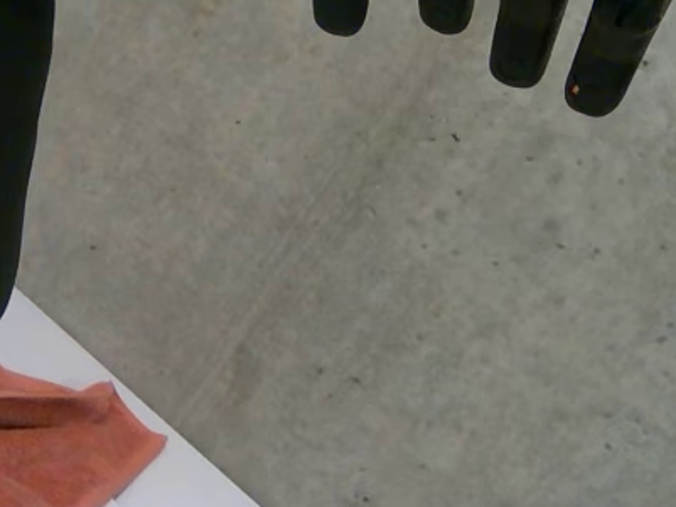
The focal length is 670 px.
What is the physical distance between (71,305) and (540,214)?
53.6 centimetres

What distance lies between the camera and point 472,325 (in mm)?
649

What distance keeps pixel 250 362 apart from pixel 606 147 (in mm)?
415

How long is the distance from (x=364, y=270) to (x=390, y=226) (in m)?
0.052

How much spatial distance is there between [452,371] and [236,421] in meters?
0.237

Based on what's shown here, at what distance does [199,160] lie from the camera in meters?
0.748

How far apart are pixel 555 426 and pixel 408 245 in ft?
0.725

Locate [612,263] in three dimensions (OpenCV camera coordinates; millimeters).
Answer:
(253, 10, 620)

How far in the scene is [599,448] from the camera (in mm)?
609

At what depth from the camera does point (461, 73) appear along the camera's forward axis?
0.676 m

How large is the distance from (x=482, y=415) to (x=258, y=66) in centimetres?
43.9

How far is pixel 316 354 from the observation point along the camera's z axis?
689 millimetres

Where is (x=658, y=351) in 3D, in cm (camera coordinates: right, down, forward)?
(28.8, 8.8, 60.3)

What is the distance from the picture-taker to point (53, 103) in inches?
31.97

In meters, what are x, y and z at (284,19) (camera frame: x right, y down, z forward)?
(-0.060, -0.259, 0.735)

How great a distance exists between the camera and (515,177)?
0.651m

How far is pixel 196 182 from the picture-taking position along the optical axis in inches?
29.37

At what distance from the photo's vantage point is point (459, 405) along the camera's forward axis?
64.6 centimetres
